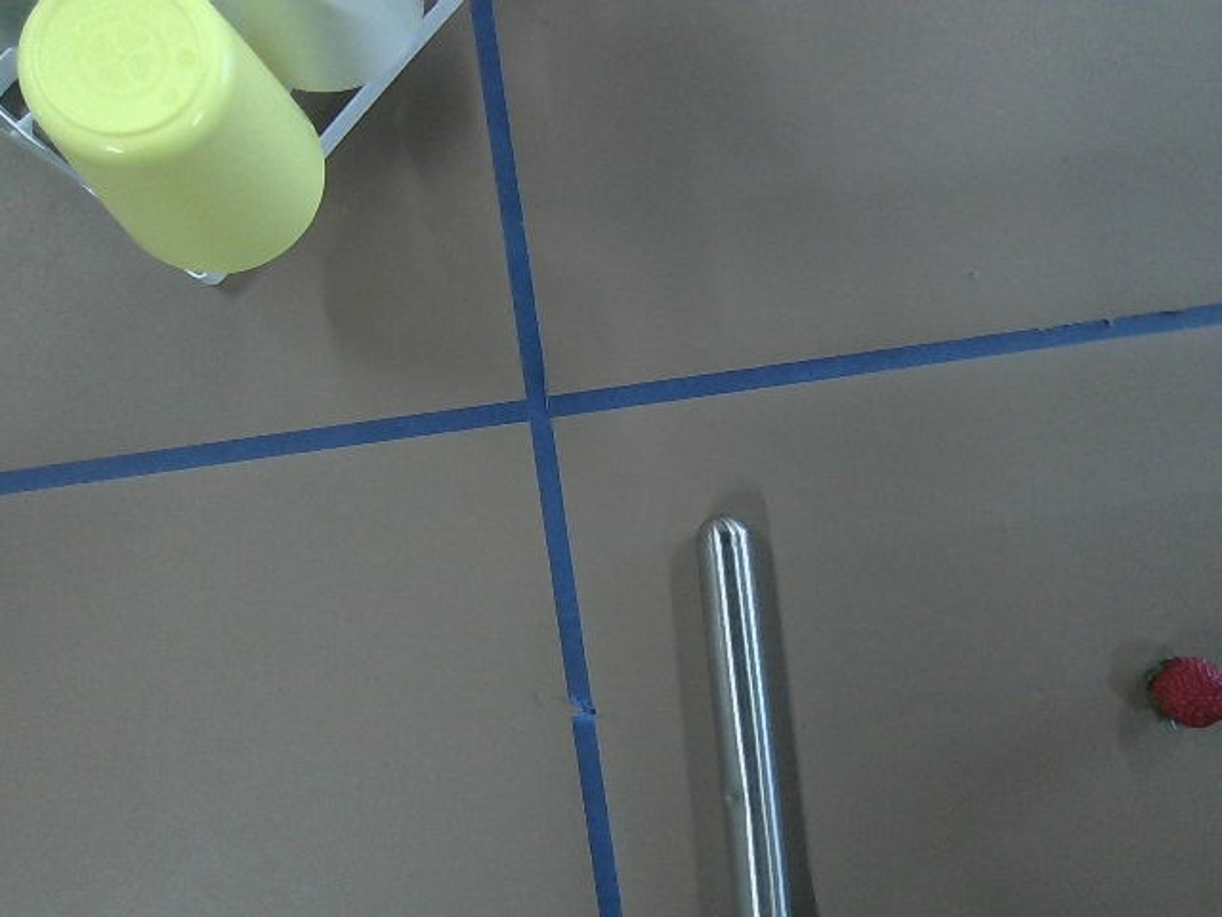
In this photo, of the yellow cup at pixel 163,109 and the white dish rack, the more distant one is the white dish rack.
